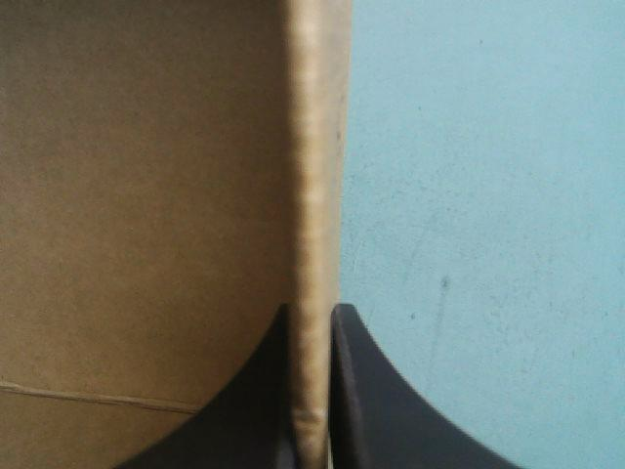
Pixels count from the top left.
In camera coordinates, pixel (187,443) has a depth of 65 mm.
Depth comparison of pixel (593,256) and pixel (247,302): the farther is pixel (593,256).
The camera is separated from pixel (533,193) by 403 mm.
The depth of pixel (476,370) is 367 mm.
